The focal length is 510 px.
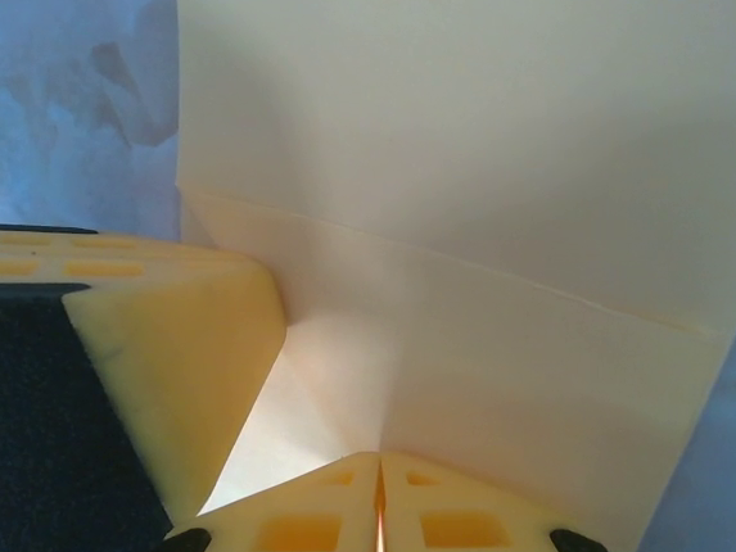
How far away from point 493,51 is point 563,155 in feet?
0.053

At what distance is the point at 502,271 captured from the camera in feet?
0.233

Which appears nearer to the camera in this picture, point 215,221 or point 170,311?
point 170,311

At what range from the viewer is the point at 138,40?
9.7 centimetres

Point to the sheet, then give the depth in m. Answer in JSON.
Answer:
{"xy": [483, 166], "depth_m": 0.069}

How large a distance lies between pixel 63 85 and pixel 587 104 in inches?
4.30

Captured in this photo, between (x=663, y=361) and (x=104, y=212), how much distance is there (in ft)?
0.376

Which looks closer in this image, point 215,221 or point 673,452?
point 673,452

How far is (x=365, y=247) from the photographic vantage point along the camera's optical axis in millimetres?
82

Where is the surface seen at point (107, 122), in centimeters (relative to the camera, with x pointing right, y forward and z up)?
(-5.5, 10.8, 3.3)

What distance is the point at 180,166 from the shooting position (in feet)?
0.327

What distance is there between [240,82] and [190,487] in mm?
64

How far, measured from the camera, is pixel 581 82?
0.060m

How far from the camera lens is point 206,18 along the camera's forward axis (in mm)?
87

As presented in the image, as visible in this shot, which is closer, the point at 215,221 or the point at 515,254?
the point at 515,254

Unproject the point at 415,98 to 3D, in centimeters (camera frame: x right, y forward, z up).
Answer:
(0.7, 7.2, 2.5)

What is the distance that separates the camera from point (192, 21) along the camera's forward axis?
8.9 cm

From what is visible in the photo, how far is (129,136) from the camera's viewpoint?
0.347ft
